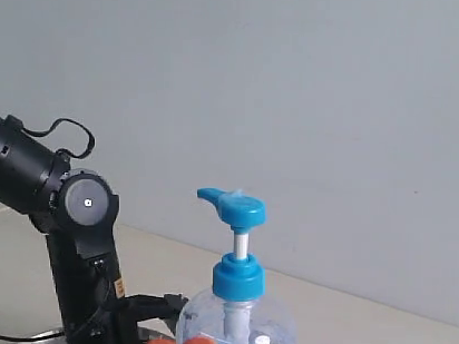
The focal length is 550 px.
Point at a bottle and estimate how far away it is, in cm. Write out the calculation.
Location: (252, 327)
Edge pixels: (185, 305), (284, 308)
Apparent size = √((284 - 185)² + (308 - 305)²) = 99 px
Actual size ≈ 7.5 cm
Distance from the camera = focal length · actual size / apparent size = 550 · 7.5 / 99 = 41.7 cm
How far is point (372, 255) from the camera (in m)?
0.749
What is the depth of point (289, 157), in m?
0.773
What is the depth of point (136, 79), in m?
0.878
